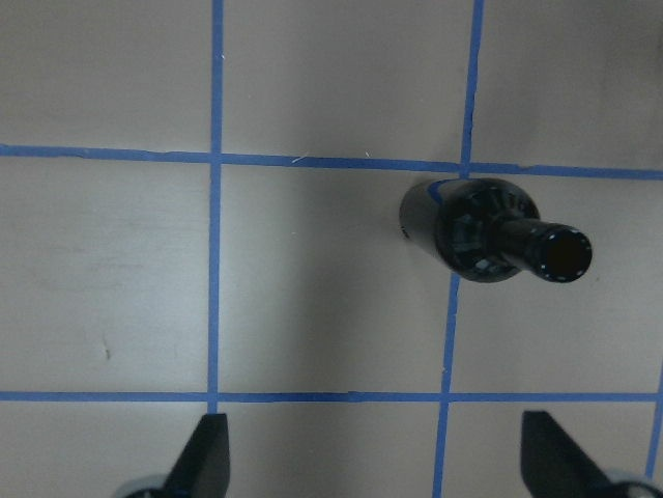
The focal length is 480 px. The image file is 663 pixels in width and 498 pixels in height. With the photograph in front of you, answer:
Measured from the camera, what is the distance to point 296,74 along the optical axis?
0.45 metres

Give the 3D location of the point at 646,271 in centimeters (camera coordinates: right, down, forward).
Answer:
(32.6, 2.4, 50.1)

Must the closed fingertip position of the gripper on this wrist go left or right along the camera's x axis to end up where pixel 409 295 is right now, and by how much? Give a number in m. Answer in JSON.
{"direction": "right", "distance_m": 0.063}

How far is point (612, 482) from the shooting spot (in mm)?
110

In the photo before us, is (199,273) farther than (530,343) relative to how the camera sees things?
No

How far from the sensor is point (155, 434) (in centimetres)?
49.1

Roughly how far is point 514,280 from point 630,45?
255mm

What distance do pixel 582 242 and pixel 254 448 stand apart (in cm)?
40.0

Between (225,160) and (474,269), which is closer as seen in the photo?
(474,269)

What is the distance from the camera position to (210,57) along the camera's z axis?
43.9 centimetres

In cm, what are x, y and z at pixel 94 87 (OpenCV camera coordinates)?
(-22.0, -14.6, 43.6)

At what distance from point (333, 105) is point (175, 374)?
0.31 meters

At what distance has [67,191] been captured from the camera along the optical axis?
1.470 ft

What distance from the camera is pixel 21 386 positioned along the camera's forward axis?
0.47 meters

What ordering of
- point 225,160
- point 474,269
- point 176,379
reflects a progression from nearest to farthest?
point 474,269 → point 225,160 → point 176,379

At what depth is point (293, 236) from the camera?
46.9cm

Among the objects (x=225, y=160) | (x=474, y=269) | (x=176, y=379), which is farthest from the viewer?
(x=176, y=379)

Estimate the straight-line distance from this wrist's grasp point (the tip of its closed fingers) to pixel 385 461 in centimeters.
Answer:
39.4

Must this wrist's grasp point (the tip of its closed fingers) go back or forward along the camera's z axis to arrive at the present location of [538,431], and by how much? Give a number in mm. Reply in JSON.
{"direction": "back", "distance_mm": 27}

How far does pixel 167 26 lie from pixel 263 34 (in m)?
0.09

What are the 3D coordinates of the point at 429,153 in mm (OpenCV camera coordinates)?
(91, -92, 466)

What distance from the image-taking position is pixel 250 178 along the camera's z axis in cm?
45.8

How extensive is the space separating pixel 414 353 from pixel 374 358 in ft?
0.14

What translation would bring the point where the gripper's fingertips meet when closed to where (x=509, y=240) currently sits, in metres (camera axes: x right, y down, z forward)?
(0.085, -0.063, 0.107)

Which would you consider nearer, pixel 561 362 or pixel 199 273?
pixel 199 273

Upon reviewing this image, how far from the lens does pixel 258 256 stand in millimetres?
470

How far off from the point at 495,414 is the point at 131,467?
0.39 metres
